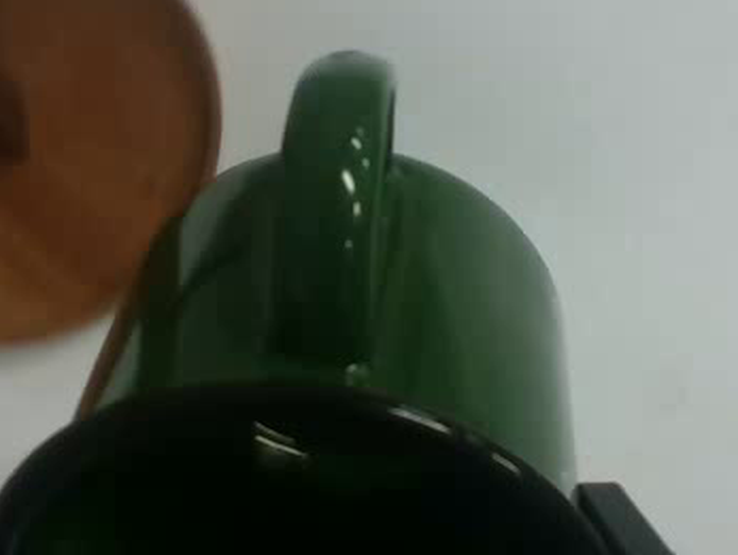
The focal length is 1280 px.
Say the depth of the point at 32,26. [millimeters] Leave out the unit.
439
If you measured straight from the point at 66,111 to the point at 5,464 with a ruler, what would you get in millimeters? Leave out the unit.
119
the point at 334,343 or the point at 5,464 nearer to camera
point at 334,343
How far into the scene is the point at 630,453, counting from the camera in millimeters? Leave out the unit.
401
What distance is the point at 734,147 from the camera at in millimeters? Leave out the unit.
427
How much distance separates the camera from the point at 79,45 in millimeters? Leave out the unit.
437
What is the depth value of the point at 66,111 in millimeters? Leave out the unit.
432
how far is the point at 630,453 from the point at 32,26 in real life
[millimeters] Leave out the unit.
243
